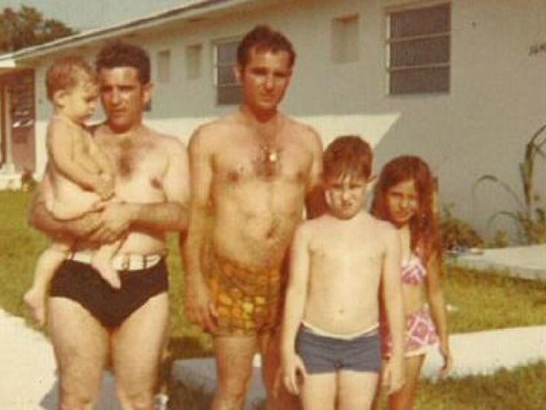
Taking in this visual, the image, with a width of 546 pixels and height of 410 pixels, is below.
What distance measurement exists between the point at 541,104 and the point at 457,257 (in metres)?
2.08

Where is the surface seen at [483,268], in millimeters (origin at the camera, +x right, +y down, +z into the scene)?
(2147, 642, 11158)

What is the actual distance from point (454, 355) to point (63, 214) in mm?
3866

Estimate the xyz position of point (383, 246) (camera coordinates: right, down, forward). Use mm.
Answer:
(417, 159, 4143)

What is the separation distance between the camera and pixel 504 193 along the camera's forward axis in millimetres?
12911

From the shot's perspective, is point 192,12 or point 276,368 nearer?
point 276,368

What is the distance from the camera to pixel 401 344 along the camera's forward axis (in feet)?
13.7

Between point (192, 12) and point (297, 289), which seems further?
point (192, 12)

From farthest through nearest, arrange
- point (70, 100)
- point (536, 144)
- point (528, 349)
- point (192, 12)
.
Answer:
point (192, 12) > point (536, 144) > point (528, 349) > point (70, 100)

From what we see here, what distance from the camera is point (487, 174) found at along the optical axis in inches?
520

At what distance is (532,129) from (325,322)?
8876 mm

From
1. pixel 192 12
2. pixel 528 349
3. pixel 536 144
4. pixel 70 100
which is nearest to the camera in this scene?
pixel 70 100

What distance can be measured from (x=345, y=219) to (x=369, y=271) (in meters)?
0.22

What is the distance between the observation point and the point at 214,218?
14.4 ft

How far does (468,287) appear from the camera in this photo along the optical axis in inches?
408

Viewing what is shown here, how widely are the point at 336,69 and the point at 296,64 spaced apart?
1.13 m

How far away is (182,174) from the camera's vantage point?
4350mm

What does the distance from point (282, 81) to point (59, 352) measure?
1.36 meters

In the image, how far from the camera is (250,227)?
14.3 feet

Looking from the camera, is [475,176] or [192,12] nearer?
[475,176]

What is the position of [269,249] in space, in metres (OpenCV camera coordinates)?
(-0.02, 0.18, 4.39)

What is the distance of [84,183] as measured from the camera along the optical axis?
13.3ft

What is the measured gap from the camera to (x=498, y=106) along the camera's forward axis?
42.7 feet
